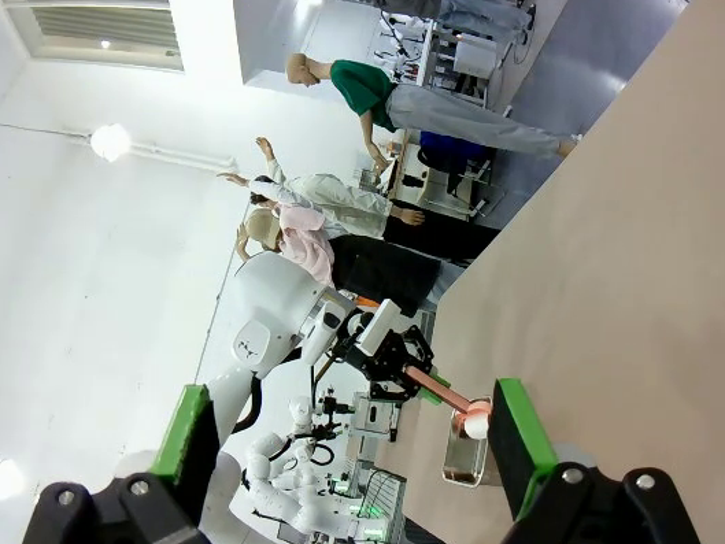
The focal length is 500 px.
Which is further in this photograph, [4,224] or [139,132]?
[139,132]

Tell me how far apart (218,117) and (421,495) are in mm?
3819

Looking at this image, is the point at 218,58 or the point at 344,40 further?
the point at 344,40

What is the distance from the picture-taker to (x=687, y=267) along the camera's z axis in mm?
371

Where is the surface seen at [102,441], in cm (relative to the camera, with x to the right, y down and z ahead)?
(-204.2, 134.2, 337.8)

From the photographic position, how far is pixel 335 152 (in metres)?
4.234

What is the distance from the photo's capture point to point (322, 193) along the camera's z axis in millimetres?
2878

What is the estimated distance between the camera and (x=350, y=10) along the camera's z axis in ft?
16.391

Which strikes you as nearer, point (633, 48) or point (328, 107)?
point (633, 48)

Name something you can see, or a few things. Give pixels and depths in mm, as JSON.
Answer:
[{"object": "table", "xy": [661, 270], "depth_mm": 410}]

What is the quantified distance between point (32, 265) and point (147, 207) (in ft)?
3.869

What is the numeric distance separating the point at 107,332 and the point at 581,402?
395.6cm

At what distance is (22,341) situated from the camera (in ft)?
11.234

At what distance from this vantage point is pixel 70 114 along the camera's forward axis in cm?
404.8

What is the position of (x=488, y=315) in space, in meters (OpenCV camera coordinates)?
(0.232, 0.081, 0.893)

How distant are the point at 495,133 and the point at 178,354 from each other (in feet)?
9.555

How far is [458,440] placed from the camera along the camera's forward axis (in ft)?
2.505

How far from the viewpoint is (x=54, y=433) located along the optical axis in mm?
3277
